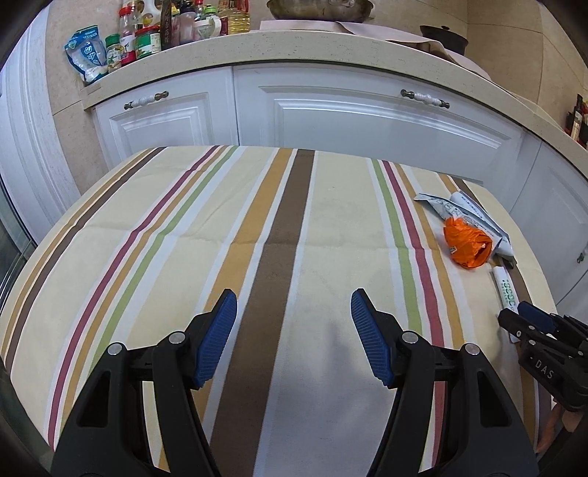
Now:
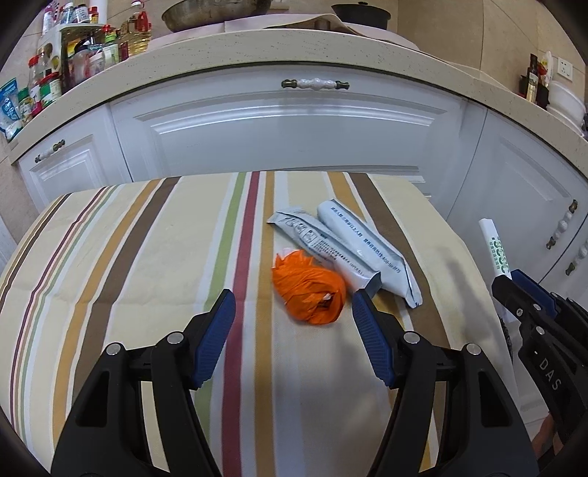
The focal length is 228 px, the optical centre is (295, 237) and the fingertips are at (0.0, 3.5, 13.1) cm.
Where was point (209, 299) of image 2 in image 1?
[398, 246]
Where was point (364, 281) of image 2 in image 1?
[495, 243]
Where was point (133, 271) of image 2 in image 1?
[308, 220]
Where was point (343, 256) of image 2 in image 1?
[482, 226]
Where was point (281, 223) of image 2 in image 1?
[431, 201]
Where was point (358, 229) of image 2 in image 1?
[479, 214]
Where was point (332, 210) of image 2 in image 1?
[462, 198]
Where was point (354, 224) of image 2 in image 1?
[477, 210]
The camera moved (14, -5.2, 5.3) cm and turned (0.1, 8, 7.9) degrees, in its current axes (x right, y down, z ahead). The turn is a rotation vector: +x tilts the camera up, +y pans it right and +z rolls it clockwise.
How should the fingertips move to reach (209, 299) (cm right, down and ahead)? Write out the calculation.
Same point in image 1: (398, 246)
Lens distortion: too large to triangulate
Depth by eye ~ 16.8 cm
Right of the camera ~ -6.8 cm
Down from the camera ~ 5.0 cm
From the fingertips = (right, down, depth) - fingertips = (-6.8, 5.0, 16.8) - (0.0, 3.5, 13.1) = (-6.8, 1.5, 3.7) cm
Between the fingers? no
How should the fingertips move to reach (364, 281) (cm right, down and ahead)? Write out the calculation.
Same point in image 1: (495, 243)
Lens distortion: too large to triangulate
Depth by eye ~ 14.5 cm
Right of the camera ~ 4.6 cm
Down from the camera ~ 3.0 cm
From the fingertips = (right, down, depth) - fingertips = (4.6, 3.0, 14.5) - (0.0, 3.5, 13.1) = (4.6, -0.5, 1.4) cm
Between the fingers? maybe
